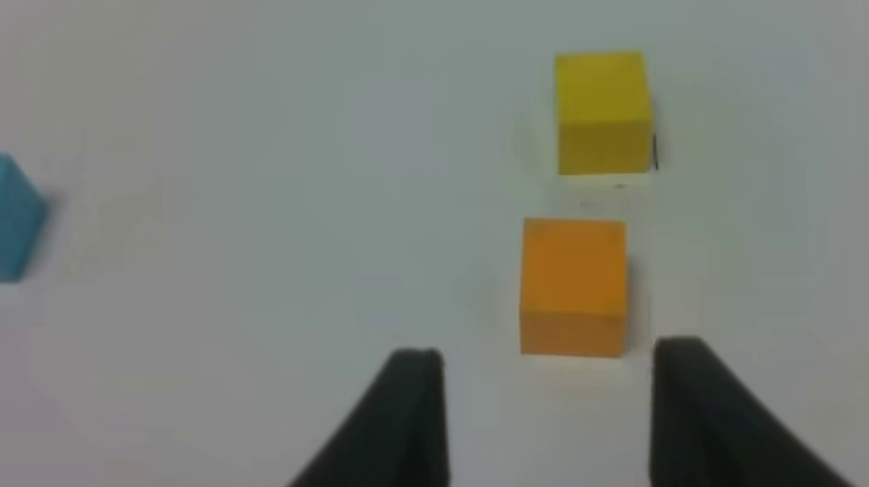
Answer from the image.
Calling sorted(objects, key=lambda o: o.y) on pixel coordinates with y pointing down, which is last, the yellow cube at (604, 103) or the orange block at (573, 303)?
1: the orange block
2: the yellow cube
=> 1
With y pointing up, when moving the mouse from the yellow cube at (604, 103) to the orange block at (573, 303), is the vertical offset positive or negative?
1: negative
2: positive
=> 1
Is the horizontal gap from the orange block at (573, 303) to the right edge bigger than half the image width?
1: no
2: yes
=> 1
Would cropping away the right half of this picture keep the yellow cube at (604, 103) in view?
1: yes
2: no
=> 2
